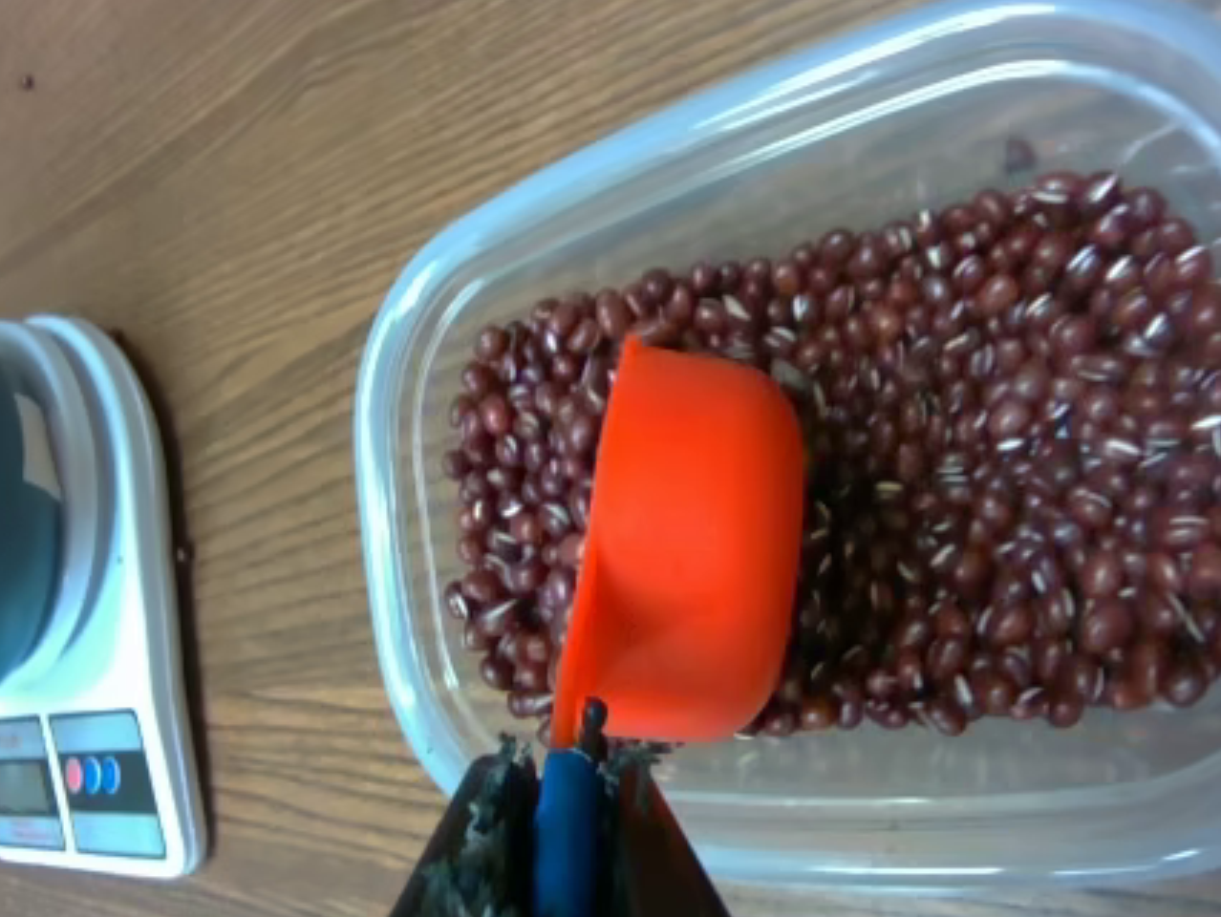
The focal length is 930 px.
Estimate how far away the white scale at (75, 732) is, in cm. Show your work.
True size ≈ 21.1 cm
Edge pixels: (35, 319), (94, 869)
Size in pixels = √((94 − 35)² + (869 − 319)²) = 553 px
Depth = focal length × true size / size in pixels = 930 × 21.1 / 553 = 35.5 cm
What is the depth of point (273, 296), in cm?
32.2
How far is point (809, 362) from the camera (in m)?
0.169
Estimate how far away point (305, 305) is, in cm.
31.2
